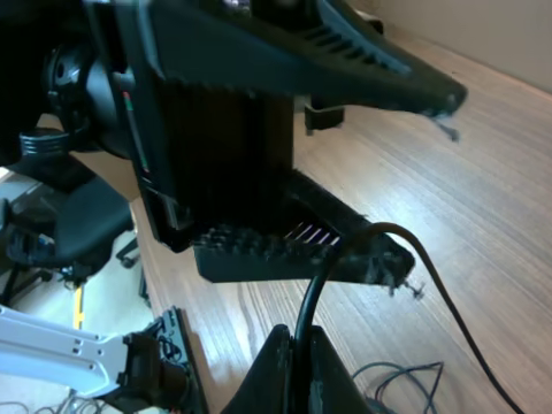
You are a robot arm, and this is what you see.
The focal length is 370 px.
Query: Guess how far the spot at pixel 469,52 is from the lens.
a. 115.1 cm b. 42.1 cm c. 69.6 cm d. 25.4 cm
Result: c
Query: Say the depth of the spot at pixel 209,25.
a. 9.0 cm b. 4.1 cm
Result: a
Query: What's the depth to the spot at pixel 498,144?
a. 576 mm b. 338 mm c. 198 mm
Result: a
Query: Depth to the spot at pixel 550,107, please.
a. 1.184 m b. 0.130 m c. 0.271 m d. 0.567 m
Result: d
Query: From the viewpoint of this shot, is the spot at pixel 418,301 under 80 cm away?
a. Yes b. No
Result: a
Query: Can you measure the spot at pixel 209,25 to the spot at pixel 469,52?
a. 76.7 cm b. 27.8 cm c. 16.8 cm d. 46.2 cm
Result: a
